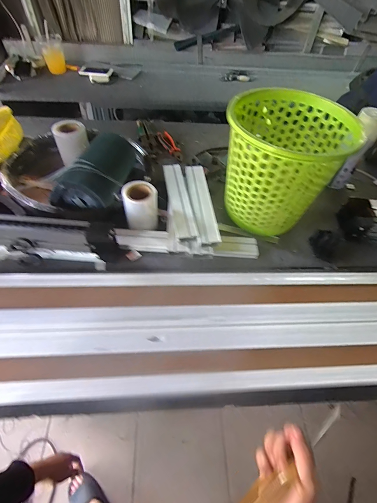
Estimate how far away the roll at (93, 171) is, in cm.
63.8
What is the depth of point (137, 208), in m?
0.561
